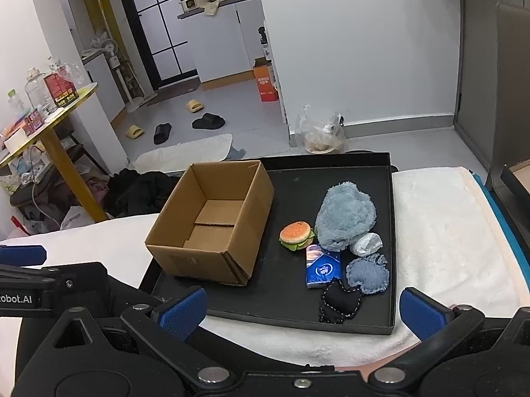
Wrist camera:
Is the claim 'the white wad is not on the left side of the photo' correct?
Yes.
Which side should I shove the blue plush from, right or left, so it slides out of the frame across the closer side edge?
Left.
